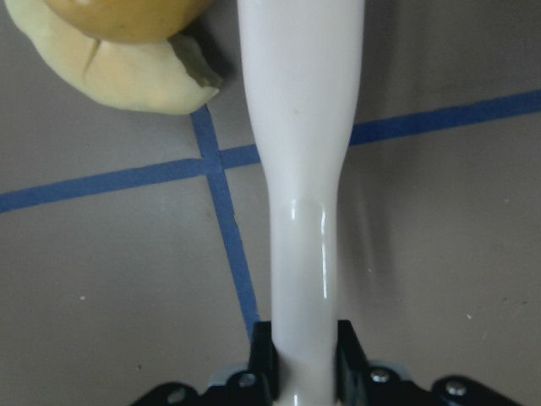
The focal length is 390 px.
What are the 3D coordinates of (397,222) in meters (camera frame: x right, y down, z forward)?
(0.065, 0.010, 0.203)

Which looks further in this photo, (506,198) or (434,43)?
(506,198)

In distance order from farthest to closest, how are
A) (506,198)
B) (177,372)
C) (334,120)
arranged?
1. (177,372)
2. (506,198)
3. (334,120)

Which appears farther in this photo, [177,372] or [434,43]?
[177,372]

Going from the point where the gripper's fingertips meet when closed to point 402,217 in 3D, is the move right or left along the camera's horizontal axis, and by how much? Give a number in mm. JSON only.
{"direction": "right", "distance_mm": 55}

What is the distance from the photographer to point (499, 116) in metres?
0.182

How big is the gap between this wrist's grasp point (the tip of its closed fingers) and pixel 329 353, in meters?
0.030

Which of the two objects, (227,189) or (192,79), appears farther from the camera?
(227,189)

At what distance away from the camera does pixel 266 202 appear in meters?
0.203

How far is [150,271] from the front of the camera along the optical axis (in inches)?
8.70

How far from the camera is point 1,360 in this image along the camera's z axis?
0.822 ft

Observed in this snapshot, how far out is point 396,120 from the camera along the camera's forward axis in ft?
0.608

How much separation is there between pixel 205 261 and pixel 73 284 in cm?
8.0

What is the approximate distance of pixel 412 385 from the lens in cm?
11.1

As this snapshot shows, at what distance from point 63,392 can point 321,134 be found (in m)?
0.250

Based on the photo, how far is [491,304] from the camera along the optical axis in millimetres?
216

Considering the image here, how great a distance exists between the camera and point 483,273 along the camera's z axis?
21.0 cm

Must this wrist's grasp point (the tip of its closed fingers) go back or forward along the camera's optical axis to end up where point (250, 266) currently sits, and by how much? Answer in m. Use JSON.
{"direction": "forward", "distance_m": 0.056}

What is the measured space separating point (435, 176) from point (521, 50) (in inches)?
2.57

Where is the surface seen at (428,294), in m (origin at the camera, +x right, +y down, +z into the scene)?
(0.086, 0.050, 0.216)

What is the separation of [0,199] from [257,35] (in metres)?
0.177

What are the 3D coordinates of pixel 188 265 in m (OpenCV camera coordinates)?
(-0.046, 0.034, 0.218)

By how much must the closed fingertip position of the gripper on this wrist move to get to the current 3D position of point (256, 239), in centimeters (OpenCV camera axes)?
(-2.0, -3.9, 5.0)

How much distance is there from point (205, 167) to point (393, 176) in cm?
9.4

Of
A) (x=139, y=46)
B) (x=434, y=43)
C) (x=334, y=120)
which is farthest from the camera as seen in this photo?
(x=434, y=43)

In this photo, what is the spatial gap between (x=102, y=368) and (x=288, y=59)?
226 millimetres

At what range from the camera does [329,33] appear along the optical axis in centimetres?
11.5
